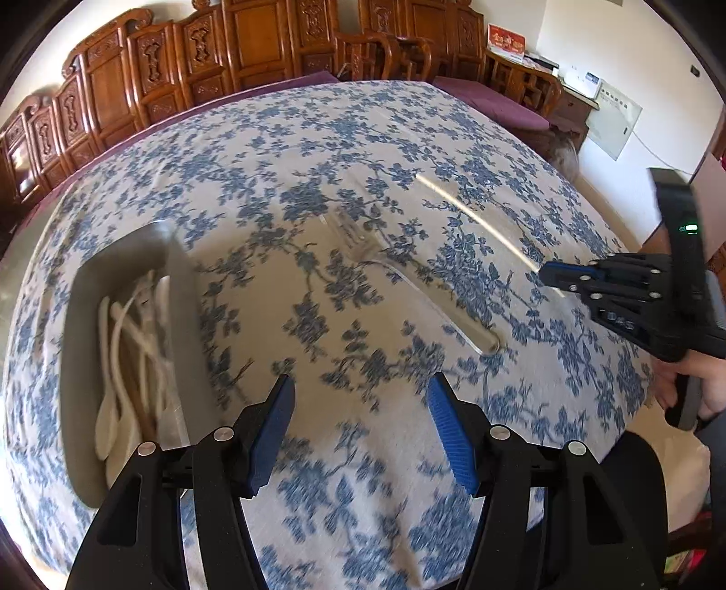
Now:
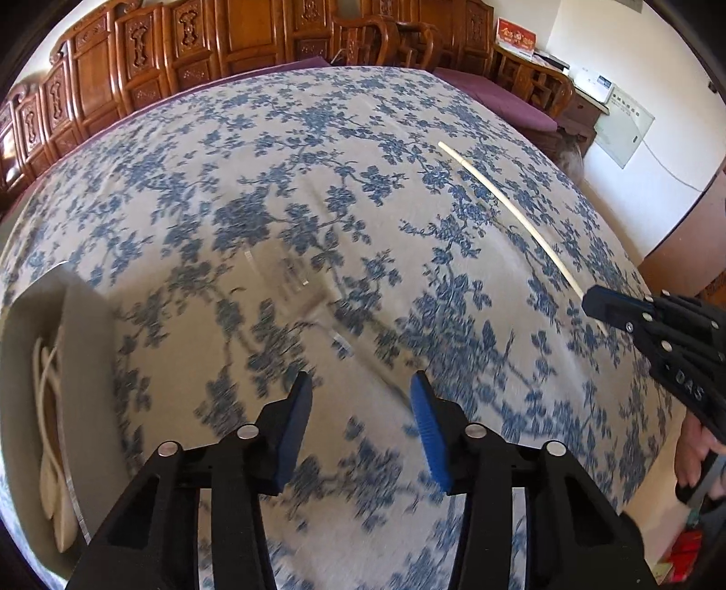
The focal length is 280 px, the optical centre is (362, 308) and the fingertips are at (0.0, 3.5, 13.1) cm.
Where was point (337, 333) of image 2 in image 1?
[392, 266]
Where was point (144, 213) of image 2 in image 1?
[210, 198]
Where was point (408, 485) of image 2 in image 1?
[451, 369]
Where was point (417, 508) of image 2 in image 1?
[460, 387]
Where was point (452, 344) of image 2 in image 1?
[468, 276]
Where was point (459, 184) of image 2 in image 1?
[463, 175]
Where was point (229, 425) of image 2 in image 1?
[313, 333]
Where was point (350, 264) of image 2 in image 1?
[392, 227]
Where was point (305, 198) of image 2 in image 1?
[350, 185]
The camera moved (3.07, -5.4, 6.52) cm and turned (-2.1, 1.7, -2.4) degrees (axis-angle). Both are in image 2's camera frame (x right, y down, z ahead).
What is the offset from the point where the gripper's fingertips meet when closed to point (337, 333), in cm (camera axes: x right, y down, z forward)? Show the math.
Same point in image 1: (392, 266)
Lens distortion: small
Corrected for the turn = (392, 266) rotated by (2.1, -1.7, 2.4) degrees = (386, 257)
Disparity in y = 257 − 333 = -76 px
Pixels from centre = 257 − 308 = -51 px
Depth = (focal length × move down − pixels from centre × move ahead) ÷ disparity = (280 × (-5.4) − (-51) × 6.52) ÷ (-76) = (-1512 − (-332.52)) ÷ (-76) = -1179.48 ÷ (-76) = 15.5 cm
Right of the camera = (x − centre x) × depth ÷ focal length = (337 − 362) × 15.5 ÷ 280 = -1.4 cm
Down from the camera = (y − centre y) × depth ÷ focal length = (333 − 308) × 15.5 ÷ 280 = 1.4 cm
Offset = (right, down, depth) − fingertips = (-1.4, 1.4, 15.5) − (0.0, 3.5, 13.1) = (-1.4, -2.1, 2.4) cm
Between the fingers? no
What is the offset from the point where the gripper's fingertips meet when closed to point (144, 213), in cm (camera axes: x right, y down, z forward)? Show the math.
Same point in image 1: (210, 198)
Lens distortion: too large to triangulate
Depth by eye ≈ 19.4 cm
Right of the camera ≈ -20.8 cm
Down from the camera ≈ -9.0 cm
Offset = (right, down, depth) − fingertips = (-20.8, -9.0, 19.4) − (0.0, 3.5, 13.1) = (-20.8, -12.5, 6.3) cm
Between the fingers? no
